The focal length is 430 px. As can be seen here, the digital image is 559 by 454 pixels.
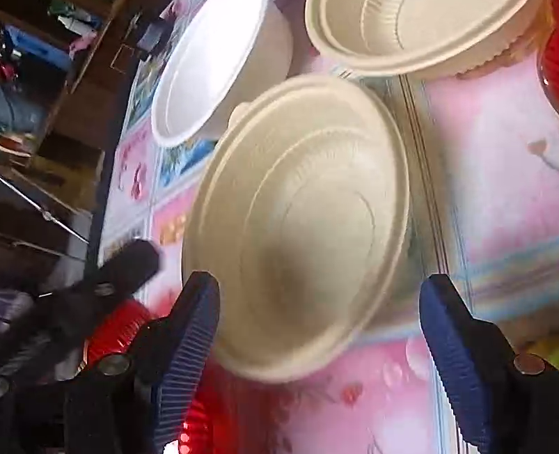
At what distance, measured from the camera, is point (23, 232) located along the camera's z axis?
3.373 m

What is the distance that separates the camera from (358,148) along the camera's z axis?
8.41 inches

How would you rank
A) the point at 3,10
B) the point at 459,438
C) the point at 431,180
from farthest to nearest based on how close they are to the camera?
the point at 3,10 → the point at 431,180 → the point at 459,438

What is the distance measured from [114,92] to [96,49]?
0.602 feet

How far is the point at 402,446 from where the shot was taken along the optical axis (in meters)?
0.161

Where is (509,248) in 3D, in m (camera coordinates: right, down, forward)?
(0.089, 0.011, 0.150)

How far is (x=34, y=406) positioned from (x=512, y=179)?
176mm

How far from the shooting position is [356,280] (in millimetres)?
205

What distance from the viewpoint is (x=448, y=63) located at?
16.1cm

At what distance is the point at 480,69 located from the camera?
0.176 metres

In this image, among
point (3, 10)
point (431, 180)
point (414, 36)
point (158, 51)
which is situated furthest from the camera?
point (3, 10)

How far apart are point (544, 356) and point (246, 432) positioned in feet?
0.559

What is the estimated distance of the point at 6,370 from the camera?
0.107 m

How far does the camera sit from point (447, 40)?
138mm

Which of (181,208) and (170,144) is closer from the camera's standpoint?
(170,144)

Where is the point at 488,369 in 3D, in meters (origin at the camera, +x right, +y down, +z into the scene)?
(0.042, 0.031, 0.078)

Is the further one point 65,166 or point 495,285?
point 65,166

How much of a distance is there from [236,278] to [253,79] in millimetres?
122

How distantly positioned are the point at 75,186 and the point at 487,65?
240.1 centimetres

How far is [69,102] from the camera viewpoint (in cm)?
150.0

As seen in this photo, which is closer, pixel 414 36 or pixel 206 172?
pixel 414 36

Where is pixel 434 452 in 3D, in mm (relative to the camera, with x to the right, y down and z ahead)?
(60, 94, 149)

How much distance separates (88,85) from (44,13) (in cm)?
36.2
